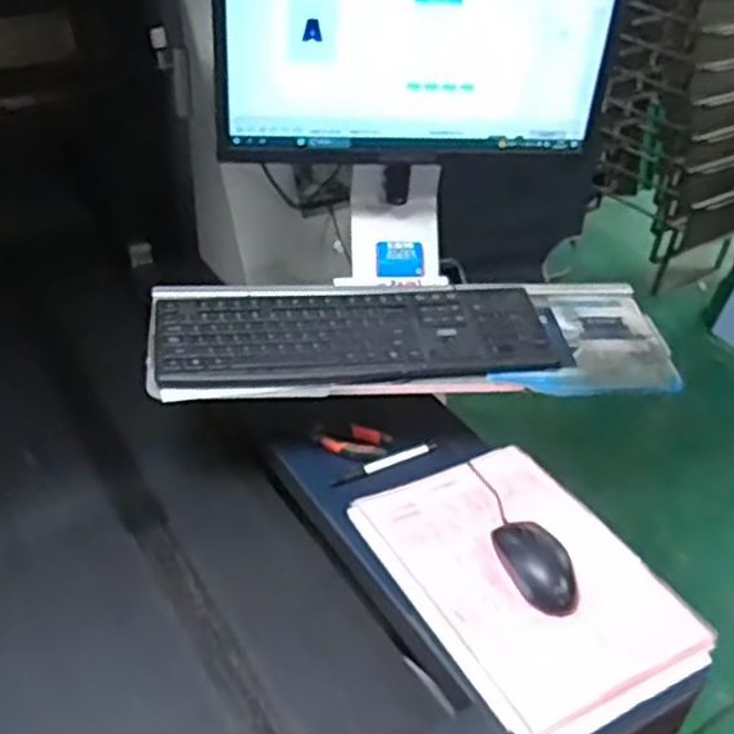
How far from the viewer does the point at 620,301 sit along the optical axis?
108.2 centimetres

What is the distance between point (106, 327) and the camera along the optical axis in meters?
1.18

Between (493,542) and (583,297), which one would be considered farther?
(583,297)

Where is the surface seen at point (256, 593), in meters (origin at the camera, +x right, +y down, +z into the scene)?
(-0.115, 0.236, 0.853)

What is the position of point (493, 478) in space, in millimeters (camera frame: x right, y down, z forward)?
(140, 126, 935)

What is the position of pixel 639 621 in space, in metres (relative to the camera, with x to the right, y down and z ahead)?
(0.258, 0.243, 0.791)

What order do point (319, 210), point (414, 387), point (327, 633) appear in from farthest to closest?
point (319, 210), point (414, 387), point (327, 633)

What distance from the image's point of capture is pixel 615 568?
0.84 metres

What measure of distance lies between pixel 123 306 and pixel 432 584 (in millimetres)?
654

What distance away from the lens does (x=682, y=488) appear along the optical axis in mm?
2161

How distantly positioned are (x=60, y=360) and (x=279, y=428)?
1.132 feet

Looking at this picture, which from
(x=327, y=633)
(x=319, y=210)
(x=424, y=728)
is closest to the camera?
(x=424, y=728)

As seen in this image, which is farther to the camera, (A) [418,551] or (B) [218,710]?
(A) [418,551]

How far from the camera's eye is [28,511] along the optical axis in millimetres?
926

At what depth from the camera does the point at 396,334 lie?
3.171 ft

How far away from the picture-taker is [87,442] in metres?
1.01

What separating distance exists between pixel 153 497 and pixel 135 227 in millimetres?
683

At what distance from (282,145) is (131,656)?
0.57m

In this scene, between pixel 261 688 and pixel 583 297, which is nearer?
pixel 261 688

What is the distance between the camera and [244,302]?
0.97 metres

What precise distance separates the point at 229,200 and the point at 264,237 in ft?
0.23

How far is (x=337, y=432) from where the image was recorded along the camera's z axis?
98.4 cm

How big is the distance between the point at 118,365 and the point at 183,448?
0.17 m
